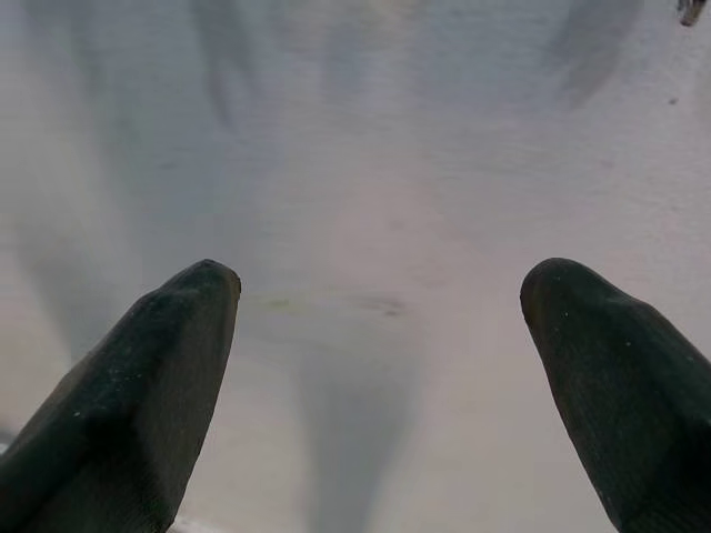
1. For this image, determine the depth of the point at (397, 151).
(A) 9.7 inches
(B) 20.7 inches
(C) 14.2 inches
(A) 9.7 inches
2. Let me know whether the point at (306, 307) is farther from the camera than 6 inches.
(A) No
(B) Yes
(B) Yes
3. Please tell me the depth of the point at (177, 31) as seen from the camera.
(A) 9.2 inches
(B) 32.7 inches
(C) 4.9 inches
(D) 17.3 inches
(A) 9.2 inches
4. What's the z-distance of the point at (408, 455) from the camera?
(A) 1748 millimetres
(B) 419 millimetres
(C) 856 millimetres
(B) 419 millimetres
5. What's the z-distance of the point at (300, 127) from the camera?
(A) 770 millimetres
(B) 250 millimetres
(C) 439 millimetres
(B) 250 millimetres
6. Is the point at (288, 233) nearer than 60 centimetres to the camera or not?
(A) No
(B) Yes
(B) Yes
